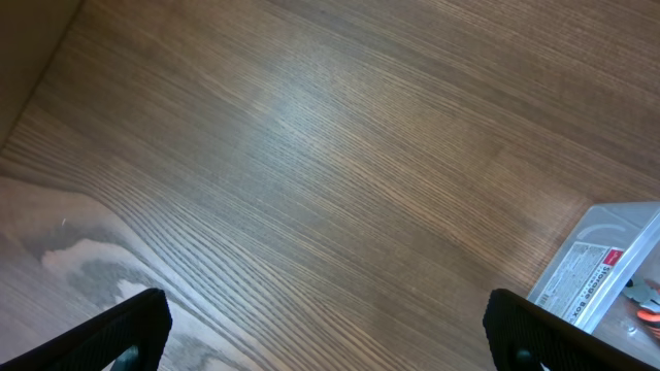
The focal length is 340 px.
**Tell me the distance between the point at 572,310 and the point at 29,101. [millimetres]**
573 millimetres.

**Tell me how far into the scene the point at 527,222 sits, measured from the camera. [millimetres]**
311 millimetres.

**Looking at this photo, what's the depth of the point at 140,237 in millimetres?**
365 millimetres.

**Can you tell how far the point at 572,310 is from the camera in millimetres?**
226 millimetres.

